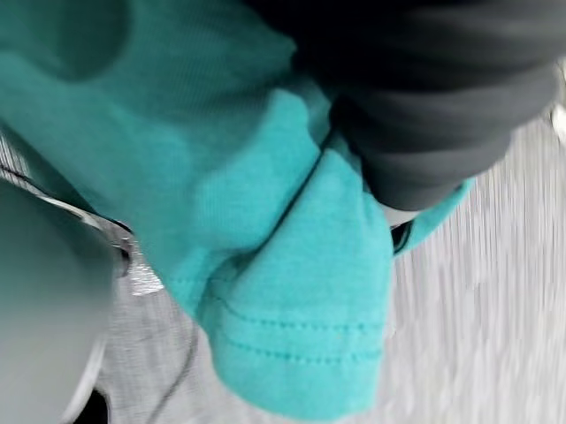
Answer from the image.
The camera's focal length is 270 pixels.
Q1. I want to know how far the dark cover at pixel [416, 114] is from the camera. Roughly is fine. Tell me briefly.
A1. Estimated at 0.07m.

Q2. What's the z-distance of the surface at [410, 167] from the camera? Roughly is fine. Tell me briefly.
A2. The depth is 0.08m.

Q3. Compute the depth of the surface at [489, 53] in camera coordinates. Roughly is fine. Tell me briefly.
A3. Close to 0.06m.

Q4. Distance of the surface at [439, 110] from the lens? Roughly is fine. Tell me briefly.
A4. I'd say 0.07m.

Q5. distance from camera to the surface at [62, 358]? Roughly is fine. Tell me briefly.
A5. The camera is 0.12m from the surface at [62, 358].

